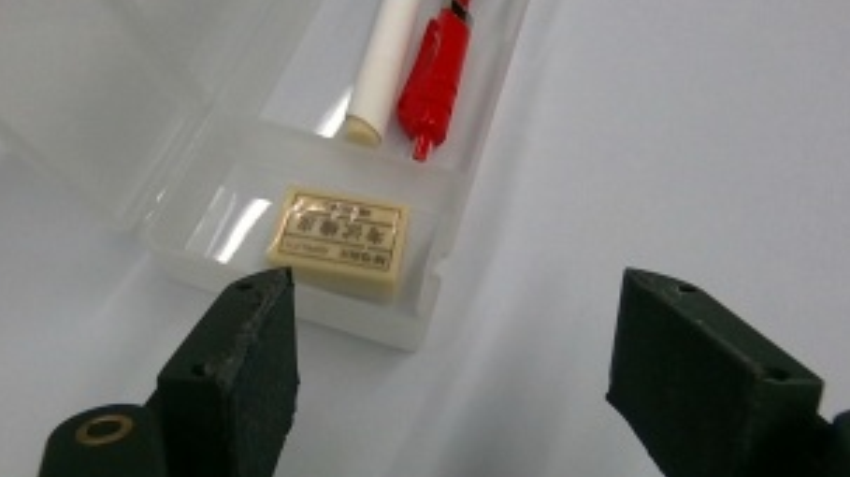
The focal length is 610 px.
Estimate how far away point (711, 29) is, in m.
0.210
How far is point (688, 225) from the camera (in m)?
0.173
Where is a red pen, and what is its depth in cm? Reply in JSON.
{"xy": [430, 85], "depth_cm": 18.1}
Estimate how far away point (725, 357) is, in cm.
7.5
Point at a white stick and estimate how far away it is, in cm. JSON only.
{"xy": [371, 96], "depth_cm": 17.7}
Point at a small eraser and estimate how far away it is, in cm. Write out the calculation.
Position in the image: (340, 237)
Edges: (277, 232), (401, 253)
Size in the image = √((401 − 277)² + (253 − 232)²) = 126 px
Actual size ≈ 3.3 cm
Depth = focal length × actual size / size in the image = 610 × 3.3 / 126 = 16.0 cm
